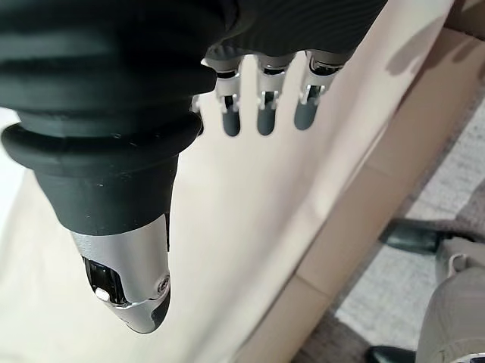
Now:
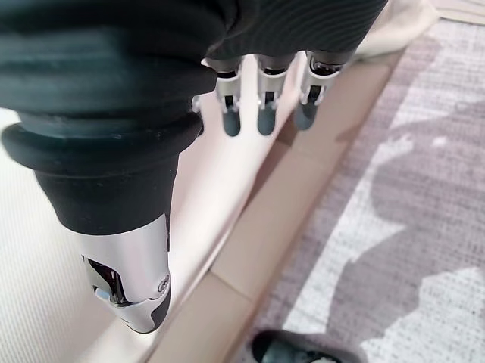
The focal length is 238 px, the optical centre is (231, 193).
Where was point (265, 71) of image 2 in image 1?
on the gripper
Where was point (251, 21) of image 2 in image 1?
on the gripper
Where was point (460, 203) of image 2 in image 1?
out of view
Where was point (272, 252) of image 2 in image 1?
[428, 147]
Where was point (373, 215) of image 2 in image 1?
out of view
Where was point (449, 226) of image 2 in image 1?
out of view
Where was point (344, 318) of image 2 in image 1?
[466, 206]
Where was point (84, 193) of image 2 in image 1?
on the gripper
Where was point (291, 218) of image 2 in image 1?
[451, 111]
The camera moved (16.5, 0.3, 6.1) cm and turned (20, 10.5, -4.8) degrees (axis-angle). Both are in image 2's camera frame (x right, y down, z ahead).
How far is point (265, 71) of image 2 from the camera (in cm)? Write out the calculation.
In image 1: it moves with the camera, so can't triangulate
Estimated depth ≈ 14.9 cm
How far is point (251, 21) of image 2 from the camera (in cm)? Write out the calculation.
In image 1: it moves with the camera, so can't triangulate
Estimated depth ≈ 7.9 cm
